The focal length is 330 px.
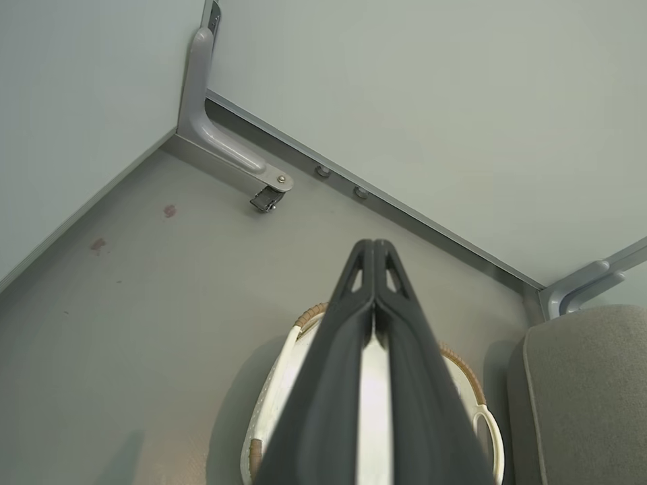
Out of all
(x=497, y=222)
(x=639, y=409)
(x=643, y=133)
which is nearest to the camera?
(x=639, y=409)

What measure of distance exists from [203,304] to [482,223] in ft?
1.908

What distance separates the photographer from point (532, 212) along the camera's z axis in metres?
0.648

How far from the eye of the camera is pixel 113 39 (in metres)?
0.315

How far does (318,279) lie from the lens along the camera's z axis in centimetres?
61.2

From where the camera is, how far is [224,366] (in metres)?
0.473

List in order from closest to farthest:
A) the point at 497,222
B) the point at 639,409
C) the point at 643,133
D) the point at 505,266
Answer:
1. the point at 639,409
2. the point at 643,133
3. the point at 497,222
4. the point at 505,266

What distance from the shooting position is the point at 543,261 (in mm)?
738

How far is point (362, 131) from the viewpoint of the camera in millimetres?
618

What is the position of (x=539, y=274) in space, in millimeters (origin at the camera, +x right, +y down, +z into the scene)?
(551, 82, 775)

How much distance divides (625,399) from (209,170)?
2.474ft

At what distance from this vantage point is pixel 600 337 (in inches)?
18.33

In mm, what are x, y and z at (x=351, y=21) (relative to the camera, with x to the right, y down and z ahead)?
(44, -340, 487)

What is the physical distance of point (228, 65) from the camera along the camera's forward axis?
595mm

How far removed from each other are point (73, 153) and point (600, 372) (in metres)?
0.727

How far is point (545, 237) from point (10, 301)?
914mm

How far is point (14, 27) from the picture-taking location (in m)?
0.224

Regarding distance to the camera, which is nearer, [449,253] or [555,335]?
[555,335]

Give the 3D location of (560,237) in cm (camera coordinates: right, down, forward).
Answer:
(53.4, -1.1, 67.5)

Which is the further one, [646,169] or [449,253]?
[449,253]

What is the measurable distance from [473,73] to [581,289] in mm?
647

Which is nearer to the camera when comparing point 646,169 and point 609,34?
point 609,34

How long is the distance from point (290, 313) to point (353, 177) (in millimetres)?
319
